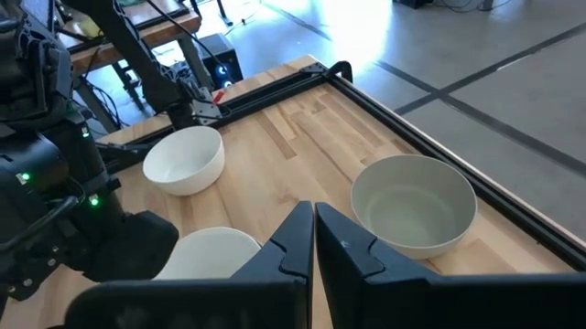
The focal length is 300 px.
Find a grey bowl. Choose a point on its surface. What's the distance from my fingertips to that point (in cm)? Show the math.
Where the fingertips would meet: pixel (321, 214), depth ~ 10.9 cm
Grey bowl: pixel (414, 201), depth ~ 45.7 cm
Forward = object depth - fingertip depth = 45.7 - 10.9 = 34.8 cm
Right of the fingertips ~ 17.6 cm
Down from the fingertips ~ 3.9 cm
Distance = sqrt(forward**2 + right**2 + down**2) = sqrt(34.8**2 + 17.6**2 + 3.9**2) = 39.2 cm
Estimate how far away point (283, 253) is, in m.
0.067
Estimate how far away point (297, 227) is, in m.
0.082
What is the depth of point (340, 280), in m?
0.077
